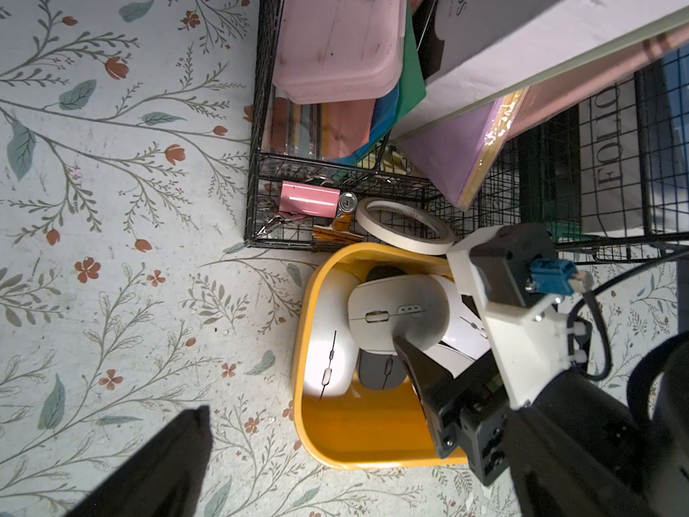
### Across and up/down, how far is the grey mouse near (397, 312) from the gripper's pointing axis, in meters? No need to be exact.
Right by 0.04 meters; down by 0.09 meters.

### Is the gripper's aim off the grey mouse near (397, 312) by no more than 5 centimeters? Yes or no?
No.

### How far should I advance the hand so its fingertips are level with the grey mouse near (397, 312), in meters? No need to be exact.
0.15 meters.

